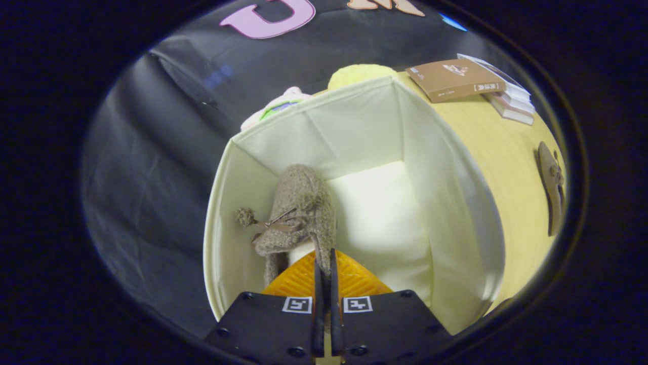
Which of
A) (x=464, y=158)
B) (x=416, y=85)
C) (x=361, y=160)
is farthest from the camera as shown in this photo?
(x=416, y=85)

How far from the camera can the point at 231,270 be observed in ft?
0.372

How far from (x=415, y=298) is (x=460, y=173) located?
0.273ft

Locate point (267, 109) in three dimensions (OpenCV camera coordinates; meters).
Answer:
(-0.125, -0.187, 0.290)

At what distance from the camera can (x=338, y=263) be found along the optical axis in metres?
0.113

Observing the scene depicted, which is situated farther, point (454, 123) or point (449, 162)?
point (454, 123)

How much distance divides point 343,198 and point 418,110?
0.174 m

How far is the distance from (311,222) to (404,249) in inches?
5.31

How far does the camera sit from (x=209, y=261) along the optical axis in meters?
0.098

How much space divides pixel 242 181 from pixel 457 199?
20.2cm

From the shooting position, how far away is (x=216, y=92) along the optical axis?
0.429 meters

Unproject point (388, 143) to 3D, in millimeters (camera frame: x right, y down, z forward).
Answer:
(74, -64, 190)

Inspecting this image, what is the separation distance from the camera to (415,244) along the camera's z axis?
0.593 feet

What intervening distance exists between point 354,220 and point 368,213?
0.024m

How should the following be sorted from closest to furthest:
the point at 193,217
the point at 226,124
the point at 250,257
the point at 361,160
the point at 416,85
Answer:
the point at 250,257
the point at 361,160
the point at 416,85
the point at 193,217
the point at 226,124

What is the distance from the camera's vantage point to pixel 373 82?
11.2cm

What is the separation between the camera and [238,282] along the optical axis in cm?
11.4

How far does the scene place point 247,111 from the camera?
22.26 inches

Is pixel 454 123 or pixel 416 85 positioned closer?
pixel 454 123

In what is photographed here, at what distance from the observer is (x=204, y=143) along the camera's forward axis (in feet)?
1.662

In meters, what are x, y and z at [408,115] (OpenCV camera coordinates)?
(0.073, -0.076, 0.125)

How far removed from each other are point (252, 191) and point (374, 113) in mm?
167
